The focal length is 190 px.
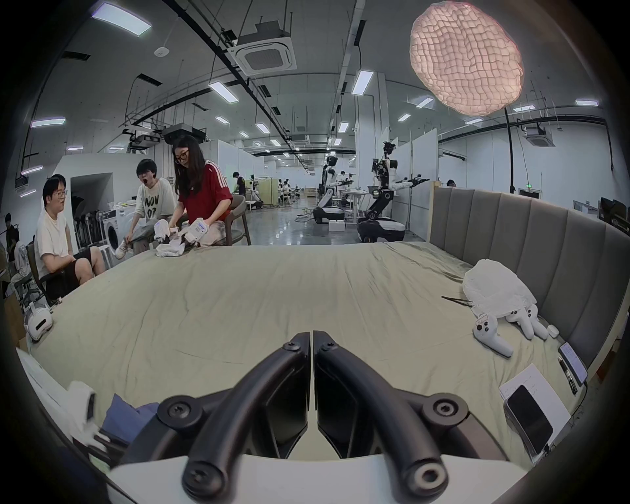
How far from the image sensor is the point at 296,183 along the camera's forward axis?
694.9 centimetres

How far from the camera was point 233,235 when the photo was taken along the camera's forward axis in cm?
144.1

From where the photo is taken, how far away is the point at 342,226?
3409 mm

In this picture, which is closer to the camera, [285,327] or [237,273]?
[285,327]

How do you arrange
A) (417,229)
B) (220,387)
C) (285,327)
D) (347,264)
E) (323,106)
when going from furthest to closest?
(323,106), (417,229), (347,264), (285,327), (220,387)

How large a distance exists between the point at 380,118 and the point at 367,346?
6526 millimetres

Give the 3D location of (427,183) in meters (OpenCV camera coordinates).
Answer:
(1.700, -1.049, 2.382)

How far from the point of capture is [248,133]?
20.817 ft

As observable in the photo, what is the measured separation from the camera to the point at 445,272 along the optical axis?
0.620 metres

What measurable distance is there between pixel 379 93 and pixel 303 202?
4.828 meters

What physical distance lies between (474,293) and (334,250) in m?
0.641

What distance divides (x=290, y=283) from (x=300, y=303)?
0.389ft

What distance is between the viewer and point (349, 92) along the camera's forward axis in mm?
4580

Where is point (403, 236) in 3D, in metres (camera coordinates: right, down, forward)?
(1.255, -0.237, 2.477)

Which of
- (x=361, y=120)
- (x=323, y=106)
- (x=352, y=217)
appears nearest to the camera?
(x=352, y=217)

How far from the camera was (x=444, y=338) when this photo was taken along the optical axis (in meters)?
0.328

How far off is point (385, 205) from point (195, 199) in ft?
7.709

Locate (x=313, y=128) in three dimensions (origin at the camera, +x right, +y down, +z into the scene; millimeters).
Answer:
(-62, -5137, 6629)

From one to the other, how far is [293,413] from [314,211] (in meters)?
4.154

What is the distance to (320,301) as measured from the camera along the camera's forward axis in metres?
0.505

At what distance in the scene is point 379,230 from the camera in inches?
95.58

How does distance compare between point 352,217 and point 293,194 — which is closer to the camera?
point 352,217
